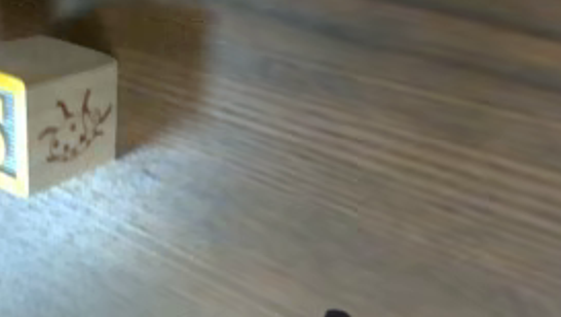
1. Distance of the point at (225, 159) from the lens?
~16.3 cm
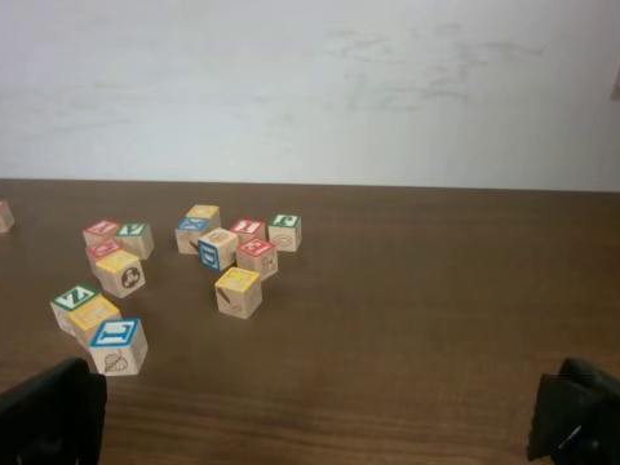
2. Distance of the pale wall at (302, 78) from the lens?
~55.8 cm
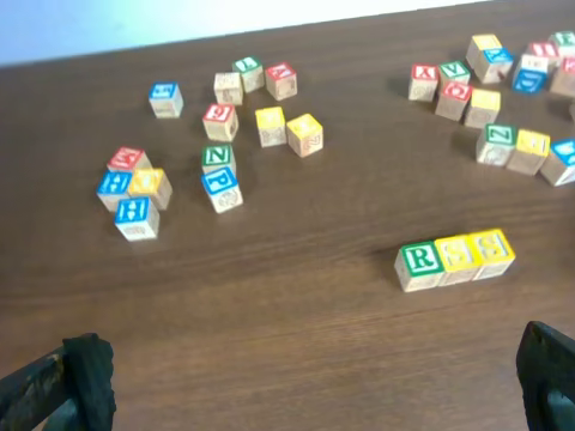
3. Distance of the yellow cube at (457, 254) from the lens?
~32.1 cm
